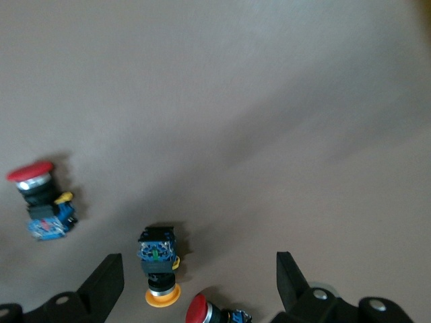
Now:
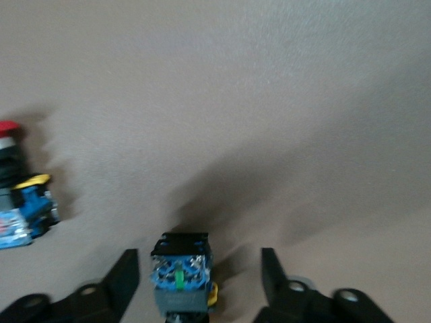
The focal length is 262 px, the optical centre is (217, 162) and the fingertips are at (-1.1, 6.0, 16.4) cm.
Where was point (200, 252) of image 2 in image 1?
[167, 239]
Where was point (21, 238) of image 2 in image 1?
[58, 233]
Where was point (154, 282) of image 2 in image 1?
[140, 257]
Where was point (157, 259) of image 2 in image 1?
[141, 243]
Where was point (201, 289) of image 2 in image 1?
[168, 260]
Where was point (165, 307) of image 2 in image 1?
[147, 270]
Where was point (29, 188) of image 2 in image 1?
[61, 202]
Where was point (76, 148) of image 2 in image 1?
[87, 176]
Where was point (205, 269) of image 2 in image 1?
[169, 249]
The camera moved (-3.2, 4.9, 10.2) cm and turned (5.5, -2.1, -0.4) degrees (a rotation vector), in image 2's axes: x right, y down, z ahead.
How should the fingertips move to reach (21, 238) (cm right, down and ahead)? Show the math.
In image 1: (58, 233)
Lens distortion: small
Without the rotation = (58, 233) rotated by (-5.5, 2.1, 0.4) degrees = (66, 258)
Parallax in x = 66 - 21 = 45 px
Pixels from centre = 66 - 217 = -151 px
Depth = (focal length * move right - pixels from centre * move ahead) / parallax = (262 * (-3.2) - (-151) * 10.2) / 45 = (-838.4 - (-1540.2)) / 45 = 701.8 / 45 = 15.6 cm
Right of the camera = (x - centre x) * depth / focal length = (21 - 217) * 15.6 / 262 = -11.7 cm
Down from the camera = (y - centre y) * depth / focal length = (238 - 162) * 15.6 / 262 = 4.5 cm
From the fingertips = (right, down, depth) - fingertips = (-11.7, 4.5, 15.6) - (-1.1, 6.0, 16.4) = (-10.6, -1.5, -0.8) cm
Between the fingers? no
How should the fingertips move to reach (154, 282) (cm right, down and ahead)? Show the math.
In image 1: (140, 257)
Lens distortion: small
Without the rotation = (140, 257) rotated by (-5.5, 2.1, 0.4) degrees = (147, 285)
Parallax in x = 147 - 154 = -7 px, too small to triangulate
Estimated depth ≈ 15.3 cm
Right of the camera = (x - centre x) * depth / focal length = (154 - 217) * 15.3 / 262 = -3.7 cm
Down from the camera = (y - centre y) * depth / focal length = (282 - 162) * 15.3 / 262 = 7.0 cm
From the fingertips = (right, down, depth) - fingertips = (-3.7, 7.0, 15.3) - (-1.1, 6.0, 16.4) = (-2.6, 1.0, -1.1) cm
Between the fingers? maybe
